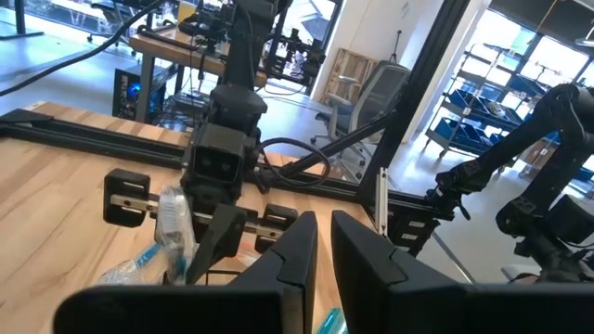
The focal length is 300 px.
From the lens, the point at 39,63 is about 8.9ft away.
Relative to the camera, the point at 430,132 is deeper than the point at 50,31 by 3.4ft.
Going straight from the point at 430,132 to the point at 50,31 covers 16.9ft.
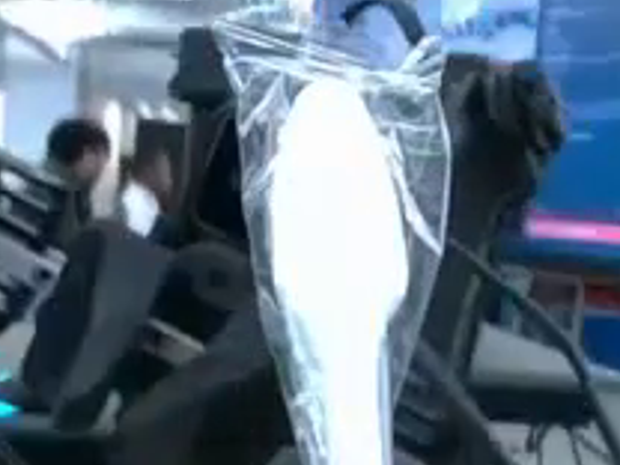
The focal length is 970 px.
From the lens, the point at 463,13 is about 3.8ft away.
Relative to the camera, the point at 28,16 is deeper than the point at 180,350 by 13.5ft.
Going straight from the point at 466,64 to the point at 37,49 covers 13.6ft.
